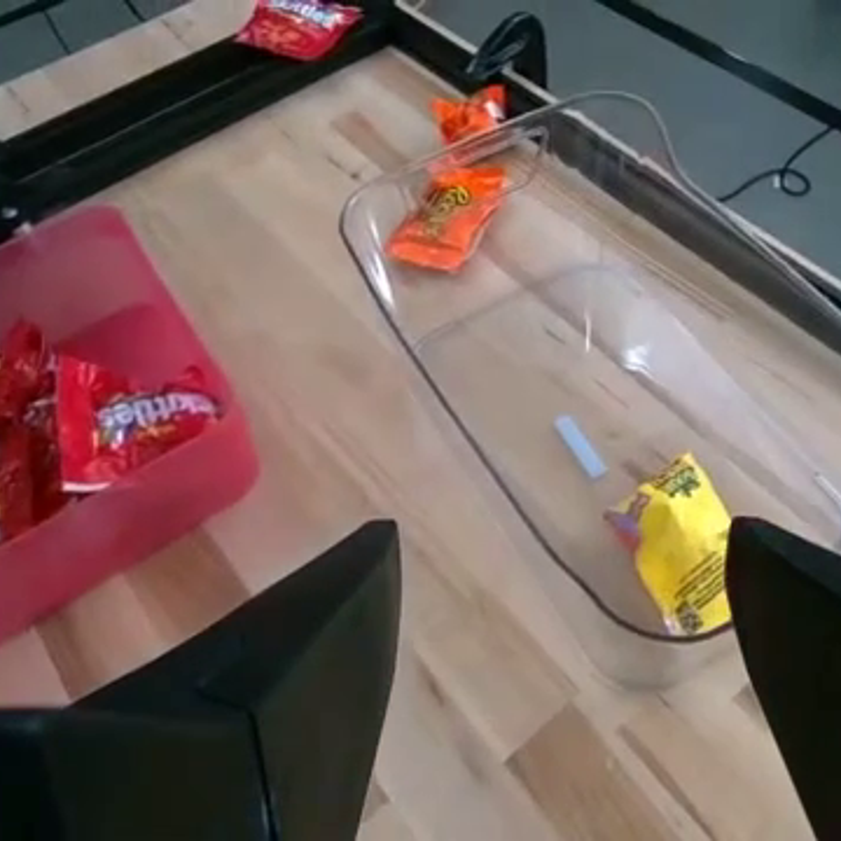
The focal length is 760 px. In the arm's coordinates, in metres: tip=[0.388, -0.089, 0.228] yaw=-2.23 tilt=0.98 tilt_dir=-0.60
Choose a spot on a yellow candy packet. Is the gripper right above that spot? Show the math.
Yellow candy packet: at (671, 522)
Where the gripper would land: (583, 808)
Offset right in the image ~ 0.046 m
Offset up in the image ~ 0.109 m
Image right, in the arm's axes = (cos(yaw), sin(yaw)) = (cos(-2.23), sin(-2.23)) = (-0.612, -0.790)
Image up, in the arm's axes = (-sin(yaw), cos(yaw)) = (0.790, -0.612)
Move = offset right * image right + offset up * image up = 0.046 * (-0.612, -0.790) + 0.109 * (0.790, -0.612) = (0.058, -0.103) m
New position = tip + move = (0.388, -0.089) + (0.058, -0.103) = (0.446, -0.192) m
Length of the move = sqrt(0.058**2 + (-0.103)**2) = 0.118 m
Lined up (within 0.02 m)? 0.118 >= 0.02, so no
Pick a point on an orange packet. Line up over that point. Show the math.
Orange packet: at (433, 244)
Where the gripper would land: (583, 808)
Offset right in the image ~ -0.073 m
Offset up in the image ~ 0.306 m
Image right, in the arm's axes = (cos(yaw), sin(yaw)) = (cos(-2.23), sin(-2.23)) = (-0.612, -0.790)
Image up, in the arm's axes = (-sin(yaw), cos(yaw)) = (0.790, -0.612)
Move = offset right * image right + offset up * image up = -0.073 * (-0.612, -0.790) + 0.306 * (0.790, -0.612) = (0.286, -0.130) m
New position = tip + move = (0.388, -0.089) + (0.286, -0.130) = (0.674, -0.219) m
Length of the move = sqrt(0.286**2 + (-0.130)**2) = 0.314 m
Lined up before moving (within 0.02 m)? 0.314 >= 0.02, so no
